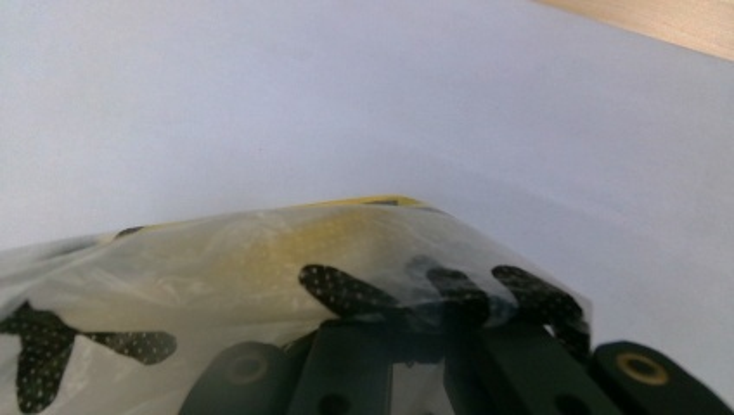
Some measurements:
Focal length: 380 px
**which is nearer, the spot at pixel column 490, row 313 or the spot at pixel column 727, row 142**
spot at pixel column 490, row 313

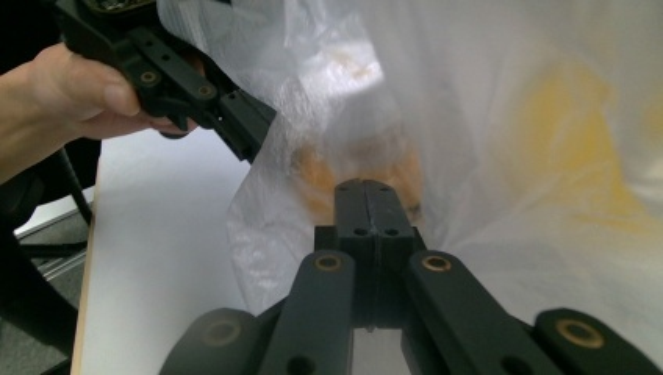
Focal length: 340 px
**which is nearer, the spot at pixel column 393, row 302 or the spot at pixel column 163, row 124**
spot at pixel column 393, row 302

